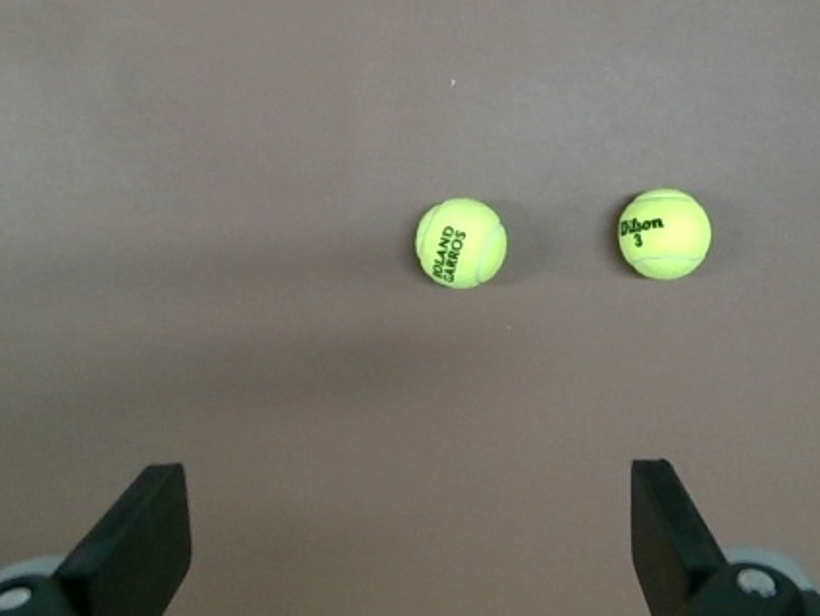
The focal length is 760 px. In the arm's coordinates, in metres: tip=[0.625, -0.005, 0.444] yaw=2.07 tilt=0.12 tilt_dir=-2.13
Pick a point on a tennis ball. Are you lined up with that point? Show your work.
Tennis ball: at (462, 240)
Going straight down, the gripper lands at: (472, 275)
Offset right in the image ≈ -0.007 m
Offset up in the image ≈ 0.025 m
Image right, in the arm's axes = (cos(yaw), sin(yaw)) = (cos(2.07), sin(2.07)) = (-0.479, 0.878)
Image up, in the arm's axes = (-sin(yaw), cos(yaw)) = (-0.878, -0.479)
Move = offset right × image right + offset up × image up = -0.007 × (-0.479, 0.878) + 0.025 × (-0.878, -0.479) = (-0.019, -0.018) m
New position = tip + move = (0.625, -0.005) + (-0.019, -0.018) = (0.606, -0.023) m
Length of the move = √((-0.019)² + (-0.018)²) = 0.026 m
Lined up (within 0.02 m)? 0.026 ≥ 0.02, so no
